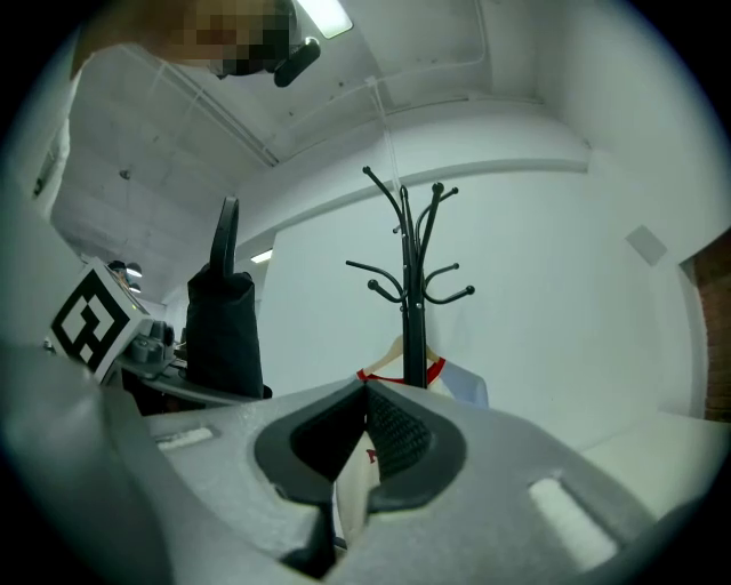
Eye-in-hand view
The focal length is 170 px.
Say the depth of the coat rack at (x=415, y=298).
=> Approx. 403 millimeters
Estimate, in the real 3D scene, the distance from the surface at (x=247, y=199) to the coat rack at (x=415, y=298).
=> Approx. 2873 millimeters
For this image, determine the depth of the black bag at (x=224, y=325).
=> Approx. 123 millimeters
How far is the black bag at (x=224, y=325) from the surface at (x=355, y=187)?
=> Approx. 1218 millimeters
